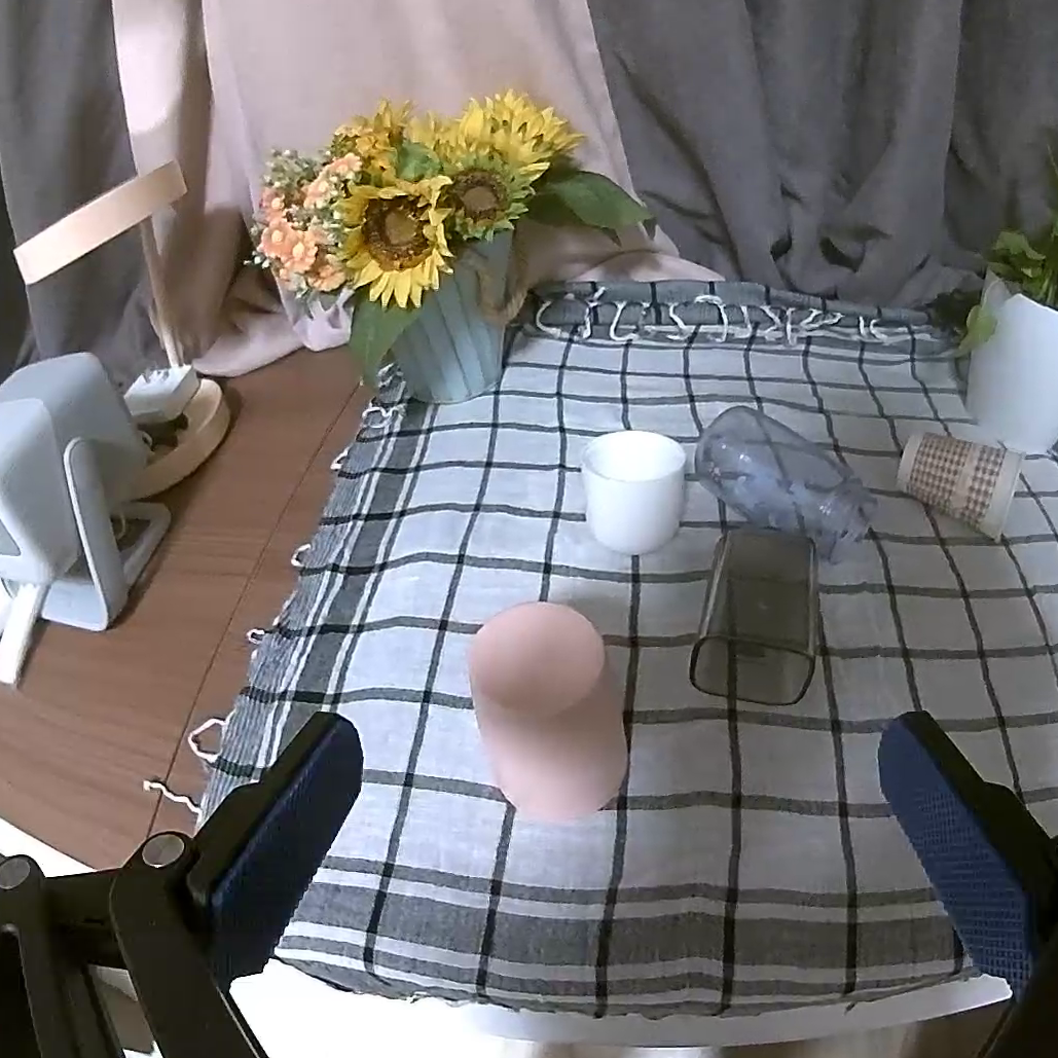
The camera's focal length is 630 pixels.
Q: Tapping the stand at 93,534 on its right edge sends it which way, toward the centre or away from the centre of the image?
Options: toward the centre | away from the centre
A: away from the centre
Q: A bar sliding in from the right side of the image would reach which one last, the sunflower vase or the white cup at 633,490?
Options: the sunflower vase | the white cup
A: the sunflower vase
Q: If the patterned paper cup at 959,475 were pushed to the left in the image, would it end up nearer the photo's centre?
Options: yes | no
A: yes
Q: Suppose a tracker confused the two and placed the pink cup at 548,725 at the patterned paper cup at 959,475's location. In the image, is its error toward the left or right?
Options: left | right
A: right
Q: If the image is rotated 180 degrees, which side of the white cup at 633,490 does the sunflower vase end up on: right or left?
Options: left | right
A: right
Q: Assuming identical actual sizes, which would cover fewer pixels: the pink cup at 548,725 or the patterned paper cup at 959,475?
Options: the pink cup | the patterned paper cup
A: the patterned paper cup
